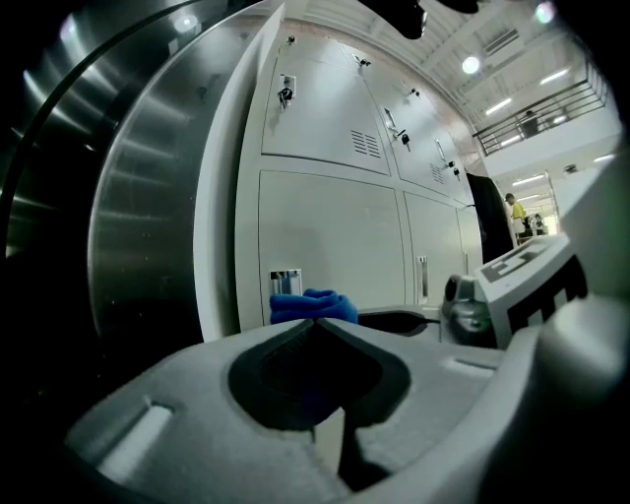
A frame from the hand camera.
Input: Can you tell if the spot at (435, 269) is more than 20 cm away from the camera? Answer yes or no.
Output: yes
Input: Let me know the depth of the spot at (251, 202). Tell me briefly.
Output: About 19.0 cm from the camera.
Input: which one closer to camera, the spot at (280, 302) or the spot at (210, 321)? Answer in a sentence.
Output: It looks like the spot at (280, 302) is nearer.
Input: Say the depth of the spot at (383, 155). Tell me briefly.
Output: 28.0 cm from the camera.
Input: What depth would a depth sensor at the camera report for the spot at (283, 219)? Tell me briefly.
Output: Estimated at 20.3 cm.
Input: Depth estimate for the spot at (389, 171), please. Tell me briefly.
Output: About 27.9 cm.
